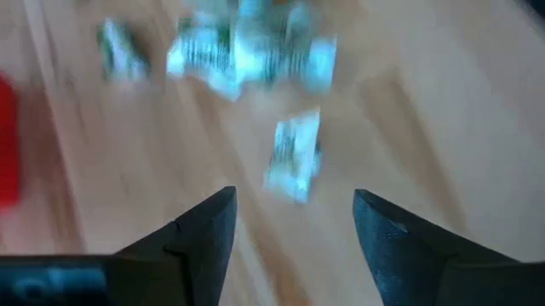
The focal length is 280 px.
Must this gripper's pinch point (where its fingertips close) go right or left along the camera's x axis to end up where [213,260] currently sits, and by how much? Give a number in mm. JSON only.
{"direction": "left", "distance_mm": 28}

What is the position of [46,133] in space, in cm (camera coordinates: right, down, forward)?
(-14.8, -1.4, 17.6)

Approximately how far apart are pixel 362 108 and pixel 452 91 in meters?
0.058

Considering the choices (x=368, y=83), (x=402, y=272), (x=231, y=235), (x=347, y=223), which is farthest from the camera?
(x=368, y=83)

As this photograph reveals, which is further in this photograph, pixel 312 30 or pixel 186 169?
pixel 312 30

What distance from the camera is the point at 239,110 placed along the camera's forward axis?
0.174 m

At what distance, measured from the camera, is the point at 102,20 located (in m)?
0.198

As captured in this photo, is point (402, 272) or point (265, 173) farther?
point (265, 173)

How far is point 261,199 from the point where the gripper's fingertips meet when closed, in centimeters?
5.2

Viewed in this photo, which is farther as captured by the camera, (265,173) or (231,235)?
(265,173)

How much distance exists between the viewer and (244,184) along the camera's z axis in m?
0.161

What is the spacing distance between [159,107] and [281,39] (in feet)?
0.288

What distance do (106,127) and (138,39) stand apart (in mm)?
67

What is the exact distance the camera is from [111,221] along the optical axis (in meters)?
0.159

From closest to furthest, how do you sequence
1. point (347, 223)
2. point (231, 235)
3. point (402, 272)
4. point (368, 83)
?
point (402, 272) < point (231, 235) < point (347, 223) < point (368, 83)

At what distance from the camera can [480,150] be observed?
160 millimetres

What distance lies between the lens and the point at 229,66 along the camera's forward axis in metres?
0.171

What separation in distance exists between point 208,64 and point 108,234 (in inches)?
4.61

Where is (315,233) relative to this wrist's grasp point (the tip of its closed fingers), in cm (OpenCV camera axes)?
(1.2, 2.4, 4.2)

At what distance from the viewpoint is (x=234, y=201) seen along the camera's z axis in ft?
0.349

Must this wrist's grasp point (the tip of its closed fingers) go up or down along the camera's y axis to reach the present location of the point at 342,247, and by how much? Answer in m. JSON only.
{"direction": "down", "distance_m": 0.031}

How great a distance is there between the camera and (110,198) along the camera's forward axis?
0.534 ft

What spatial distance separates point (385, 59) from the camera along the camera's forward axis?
178mm

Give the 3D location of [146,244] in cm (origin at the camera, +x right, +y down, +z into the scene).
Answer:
(-3.0, 2.1, 6.4)

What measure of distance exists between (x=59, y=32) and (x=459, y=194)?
0.939 ft

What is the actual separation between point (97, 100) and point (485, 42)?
0.845 ft

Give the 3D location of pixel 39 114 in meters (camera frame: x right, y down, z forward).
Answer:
(-0.155, -0.028, 0.180)
